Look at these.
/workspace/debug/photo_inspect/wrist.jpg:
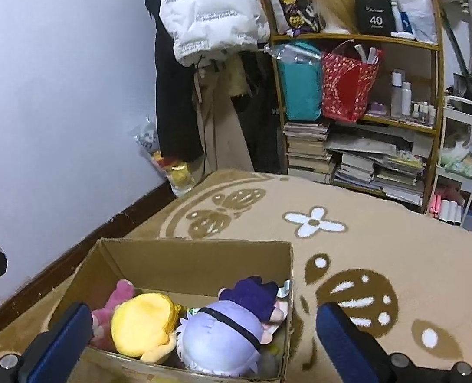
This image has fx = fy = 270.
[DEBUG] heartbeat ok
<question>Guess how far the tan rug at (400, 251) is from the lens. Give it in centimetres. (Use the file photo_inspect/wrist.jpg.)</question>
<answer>~36.6cm.</answer>
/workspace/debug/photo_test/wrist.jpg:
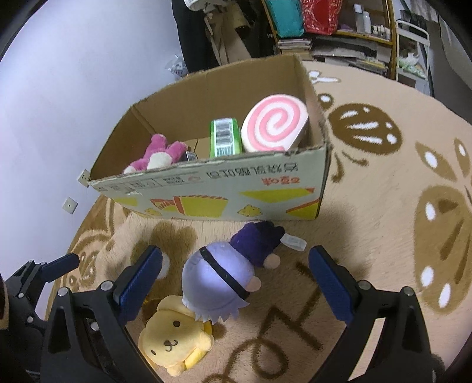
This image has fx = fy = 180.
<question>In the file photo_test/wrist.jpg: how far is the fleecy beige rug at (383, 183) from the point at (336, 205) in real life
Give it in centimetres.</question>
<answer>~6.9cm.</answer>
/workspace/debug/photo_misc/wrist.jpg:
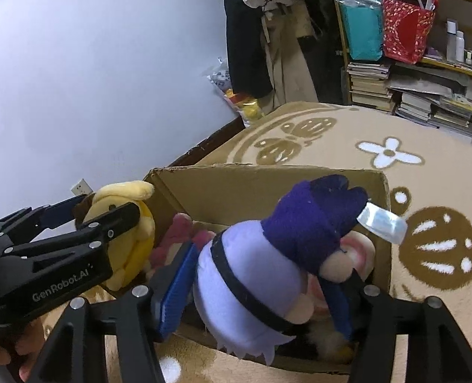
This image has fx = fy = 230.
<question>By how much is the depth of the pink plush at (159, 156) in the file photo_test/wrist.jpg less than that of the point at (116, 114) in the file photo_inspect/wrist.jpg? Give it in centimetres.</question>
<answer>88.0cm.</answer>
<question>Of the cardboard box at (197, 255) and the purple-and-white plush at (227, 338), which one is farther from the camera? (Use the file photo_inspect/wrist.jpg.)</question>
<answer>The cardboard box.</answer>
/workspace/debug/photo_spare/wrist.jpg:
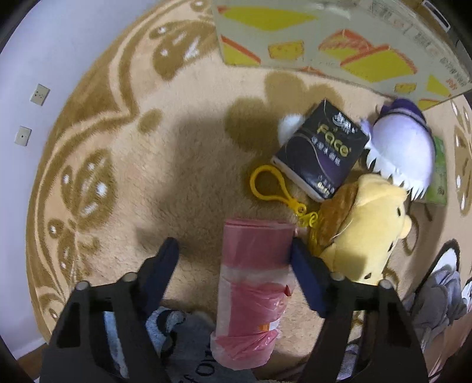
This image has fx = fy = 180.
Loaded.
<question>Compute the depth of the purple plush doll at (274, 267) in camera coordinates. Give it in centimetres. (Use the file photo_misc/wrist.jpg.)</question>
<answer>~8.8cm.</answer>
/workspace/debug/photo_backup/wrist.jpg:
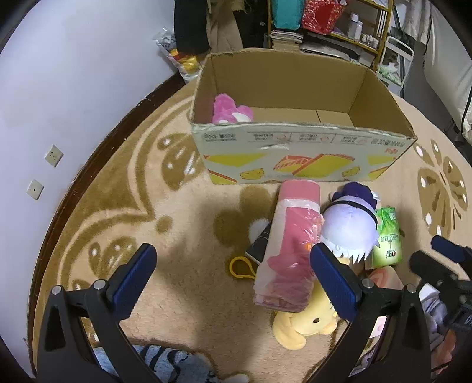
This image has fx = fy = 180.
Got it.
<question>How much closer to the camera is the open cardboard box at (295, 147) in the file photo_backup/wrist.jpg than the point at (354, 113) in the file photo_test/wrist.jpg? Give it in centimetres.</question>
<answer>6.1cm.</answer>
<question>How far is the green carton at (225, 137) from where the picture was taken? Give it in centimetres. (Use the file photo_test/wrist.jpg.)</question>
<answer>~16.1cm.</answer>
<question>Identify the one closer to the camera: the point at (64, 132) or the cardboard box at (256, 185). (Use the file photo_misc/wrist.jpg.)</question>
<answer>The cardboard box at (256, 185).</answer>
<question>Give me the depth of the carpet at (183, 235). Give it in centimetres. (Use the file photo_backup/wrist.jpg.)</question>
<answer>~20.0cm.</answer>
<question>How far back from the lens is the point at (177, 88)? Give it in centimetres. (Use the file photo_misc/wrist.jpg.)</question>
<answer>~103.1cm.</answer>
